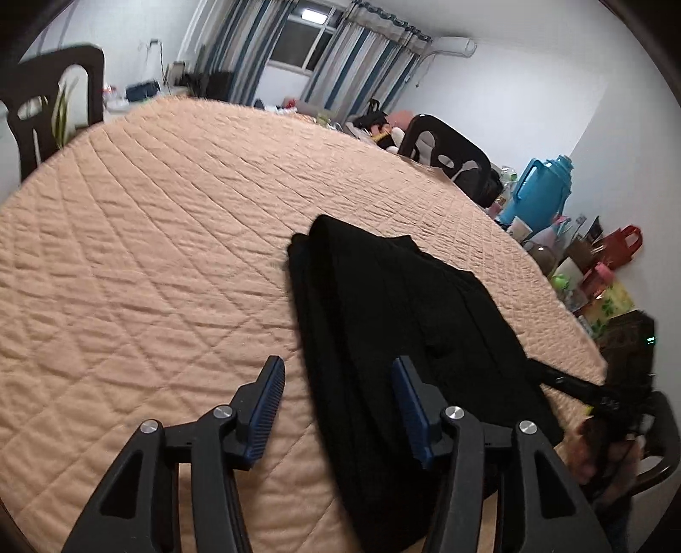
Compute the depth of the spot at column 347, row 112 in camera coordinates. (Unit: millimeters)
3437
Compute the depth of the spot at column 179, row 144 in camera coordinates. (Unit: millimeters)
240
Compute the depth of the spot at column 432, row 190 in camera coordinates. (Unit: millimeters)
533
